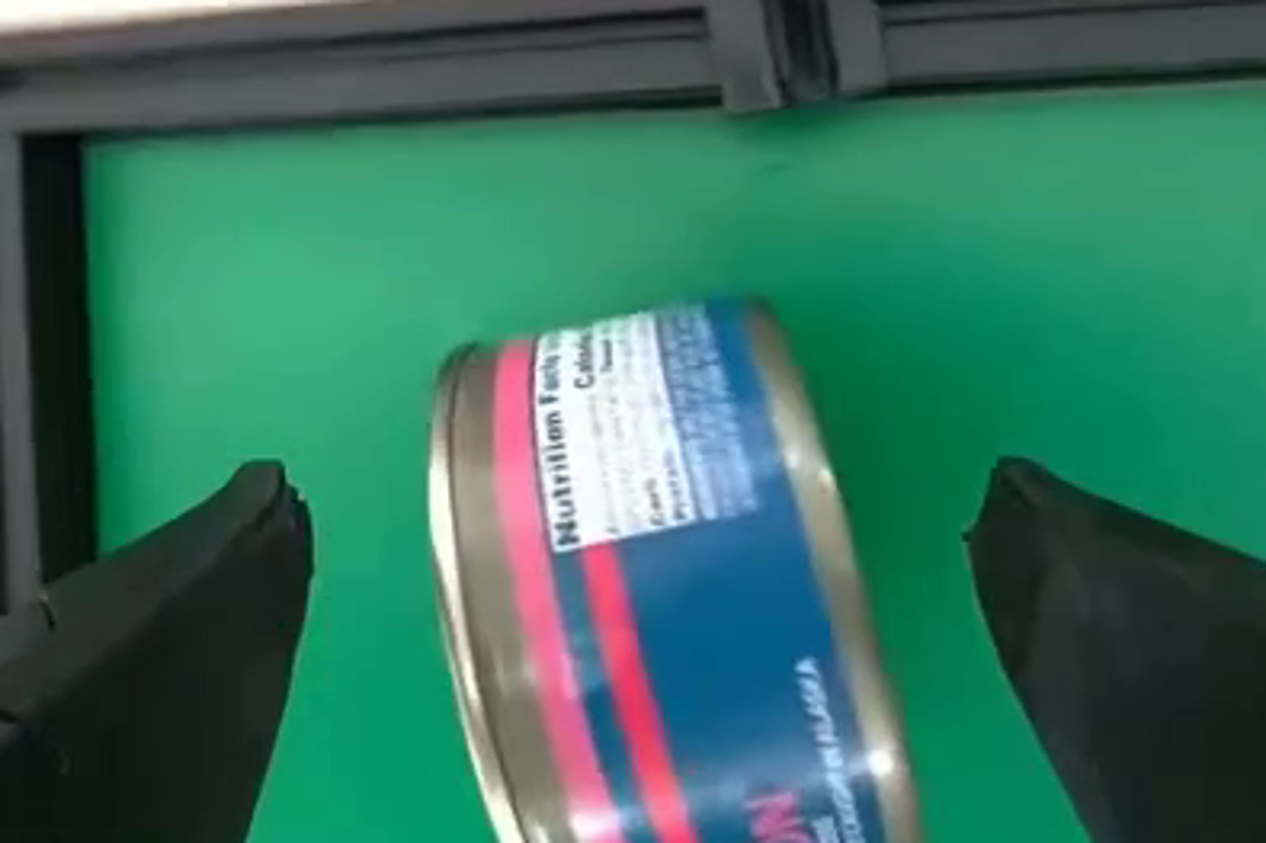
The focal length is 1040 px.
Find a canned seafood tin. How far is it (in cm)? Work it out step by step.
Pixel: (674, 693)
Opposite edges: (452, 667), (859, 582)
Apparent span = √((859 - 452)² + (667 - 582)²) = 416 px
Physical span ≈ 4.8 cm
Distance = focal length × physical span / apparent span = 1040 × 4.8 / 416 = 12.0 cm
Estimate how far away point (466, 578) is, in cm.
12.3
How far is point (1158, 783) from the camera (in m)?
0.08
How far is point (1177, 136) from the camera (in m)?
0.17
